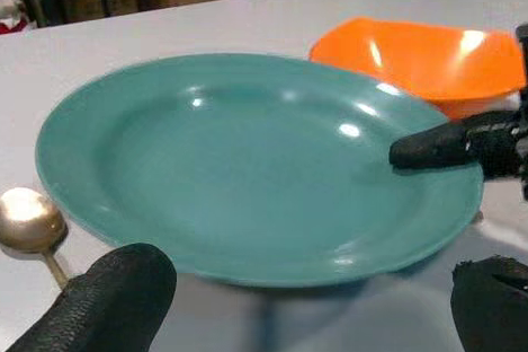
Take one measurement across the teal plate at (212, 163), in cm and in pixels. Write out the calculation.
True span ≈ 20.7 cm
Endpoints: (39, 137), (479, 203)
Span in pixels = √((479 - 39)² + (203 - 137)²) = 445 px
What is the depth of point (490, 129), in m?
0.23
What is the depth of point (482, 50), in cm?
40.3
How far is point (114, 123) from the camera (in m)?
0.25
